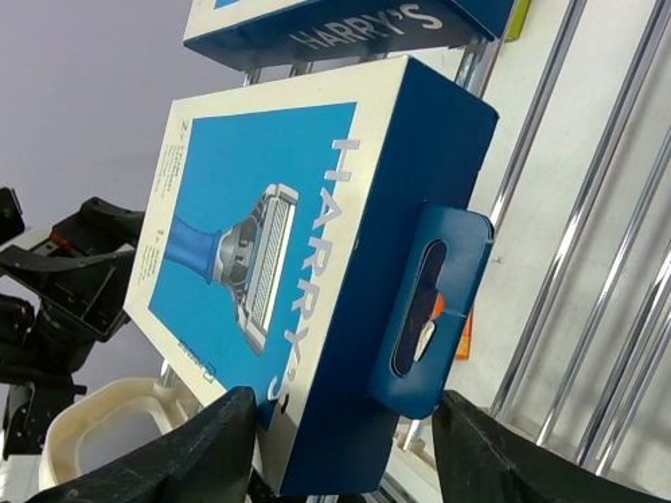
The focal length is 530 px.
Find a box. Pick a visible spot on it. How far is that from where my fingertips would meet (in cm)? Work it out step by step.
Where the fingertips would meet: pixel (335, 387), depth ≈ 14.9 cm
Box: pixel (299, 187), depth ≈ 14.8 cm
Ahead = object depth - fingertip depth = 14.8 - 14.9 = -0.1 cm
Right of the fingertips ≈ -1.0 cm
Down from the fingertips ≈ -5.6 cm
Straight-line distance = sqrt(ahead^2 + right^2 + down^2) = sqrt((-0.1)^2 + (-1.0)^2 + (-5.6)^2) = 5.7 cm
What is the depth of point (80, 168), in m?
0.72
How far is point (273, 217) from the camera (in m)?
0.16
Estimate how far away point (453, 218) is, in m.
0.12
